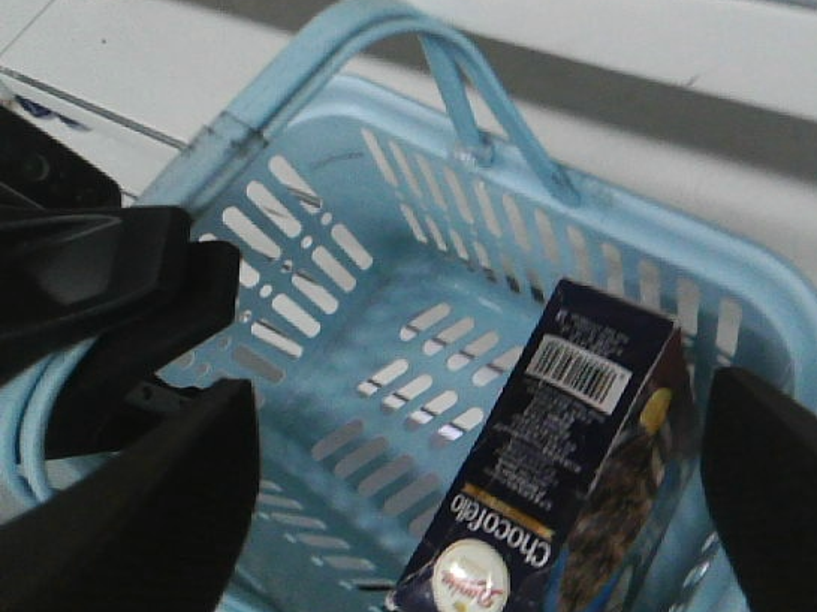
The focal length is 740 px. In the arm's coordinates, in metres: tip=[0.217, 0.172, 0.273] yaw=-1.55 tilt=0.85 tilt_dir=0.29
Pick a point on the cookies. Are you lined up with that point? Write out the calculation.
Cookies: at (576, 434)
Going straight down, the gripper lands at: (578, 506)
Offset right in the picture ≈ 0.000 m
Offset up in the picture ≈ 0.021 m
Picture right, in the arm's axes = (cos(yaw), sin(yaw)) = (cos(-1.55), sin(-1.55)) = (0.021, -1.000)
Picture up, in the arm's axes = (-sin(yaw), cos(yaw)) = (1.000, 0.021)
Move = offset right * picture right + offset up * picture up = 0.000 * (0.021, -1.000) + 0.021 * (1.000, 0.021) = (0.021, 0.000) m
Goal = tip + move = (0.217, 0.172) + (0.021, 0.000) = (0.238, 0.172) m
Length of the move = sqrt(0.021^2 + 0.000^2) = 0.021 m
Lined up (within 0.02 m)? 0.021 >= 0.02, so no
